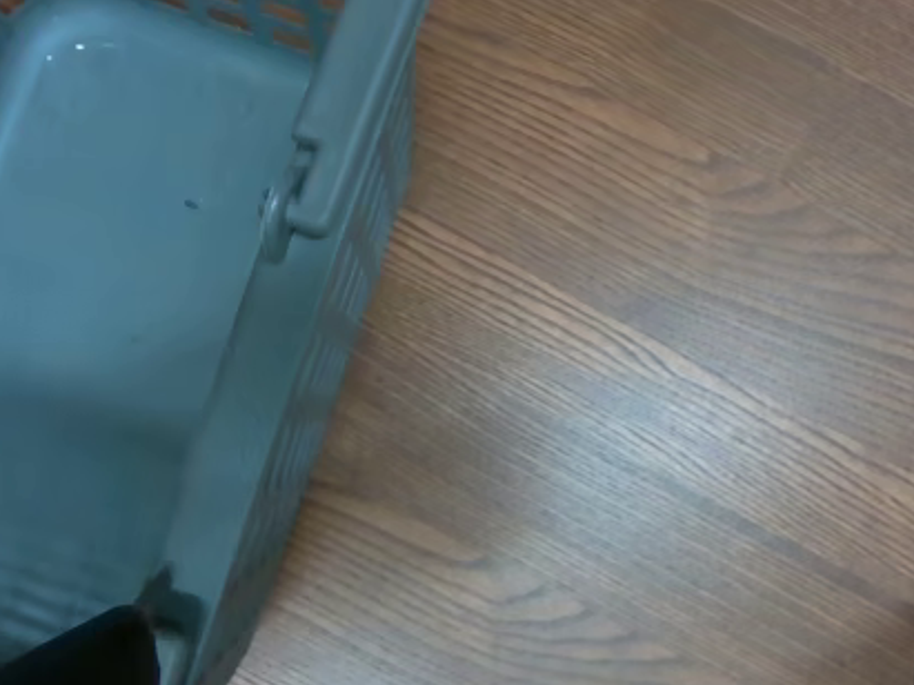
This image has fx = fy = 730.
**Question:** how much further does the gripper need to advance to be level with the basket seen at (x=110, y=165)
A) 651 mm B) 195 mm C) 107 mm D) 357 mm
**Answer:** D) 357 mm

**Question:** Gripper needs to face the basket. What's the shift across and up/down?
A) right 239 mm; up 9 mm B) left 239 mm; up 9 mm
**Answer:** B) left 239 mm; up 9 mm

